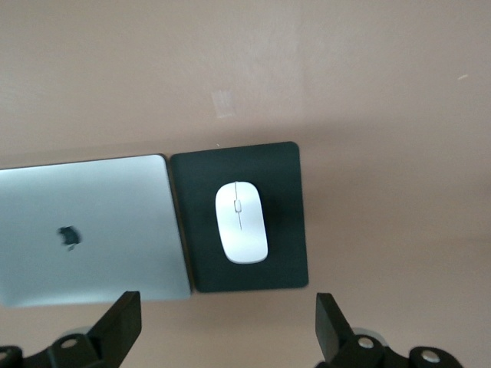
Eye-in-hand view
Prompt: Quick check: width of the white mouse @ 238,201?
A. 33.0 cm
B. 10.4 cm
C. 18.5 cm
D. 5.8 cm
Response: D. 5.8 cm

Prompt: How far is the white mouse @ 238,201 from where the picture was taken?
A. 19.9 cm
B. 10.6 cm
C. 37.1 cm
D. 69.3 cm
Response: C. 37.1 cm

